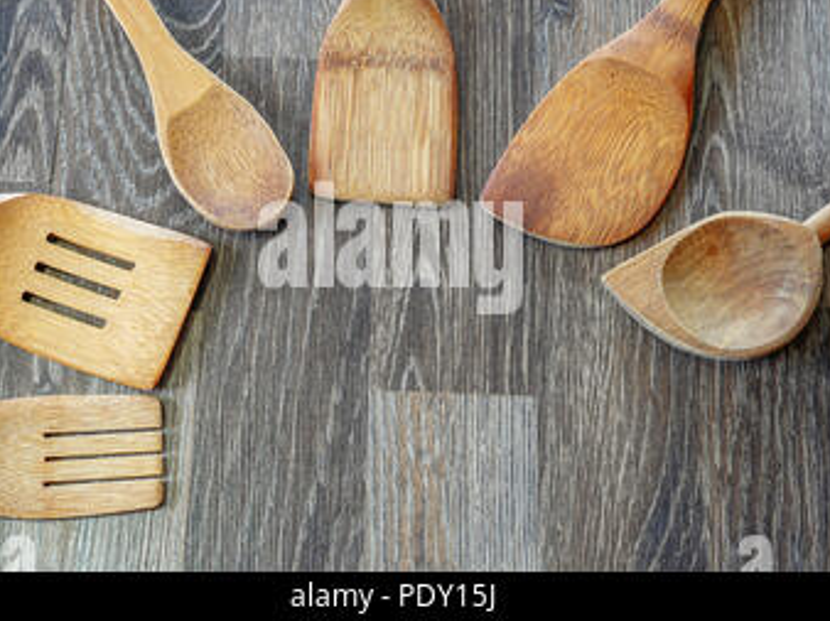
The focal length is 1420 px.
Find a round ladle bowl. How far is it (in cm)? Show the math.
Pixel: (745, 283)
Edge pixels: (666, 298), (821, 266)
Span in pixels = √((821 - 666)² + (298 - 266)²) = 158 px
True span ≈ 6.6 cm
Distance = focal length · true span / span in pixels = 1420 · 6.6 / 158 = 59.3 cm
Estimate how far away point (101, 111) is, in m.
0.63
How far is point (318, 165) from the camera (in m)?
0.61
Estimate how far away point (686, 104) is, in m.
0.61
